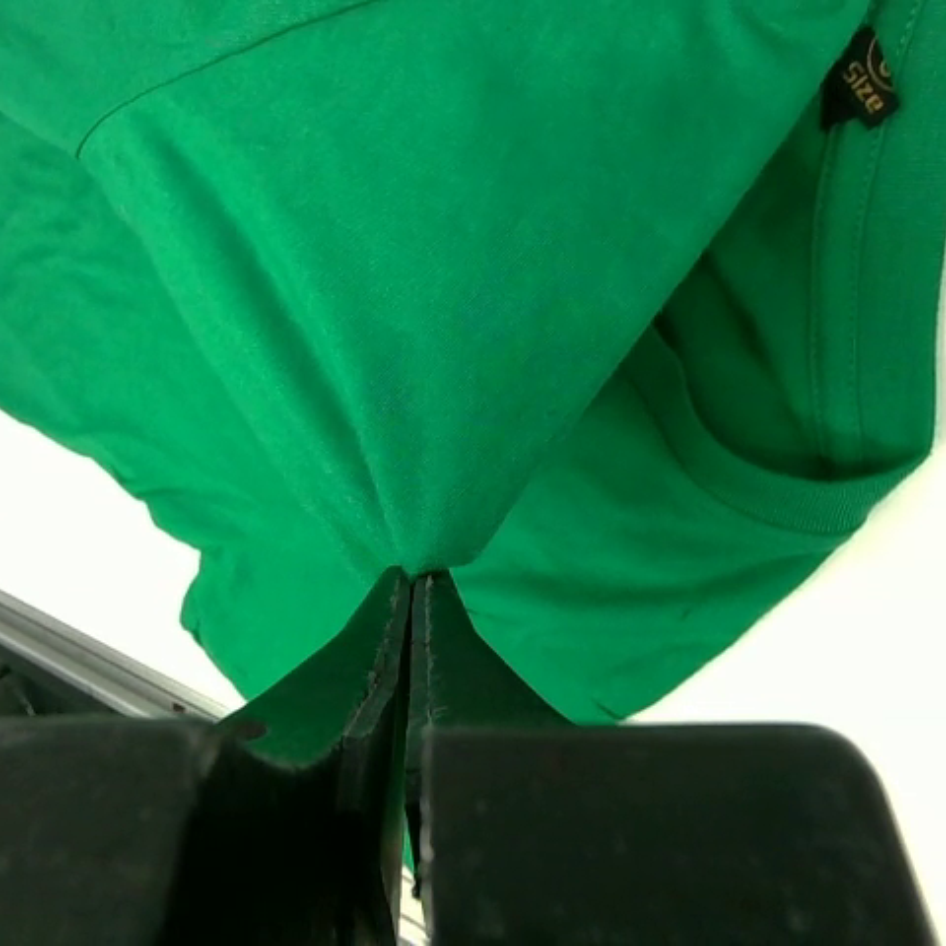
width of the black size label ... 13 millimeters
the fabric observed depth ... 181 millimeters
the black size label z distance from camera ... 168 millimeters
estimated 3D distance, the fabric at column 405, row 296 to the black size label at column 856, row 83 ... 109 millimeters
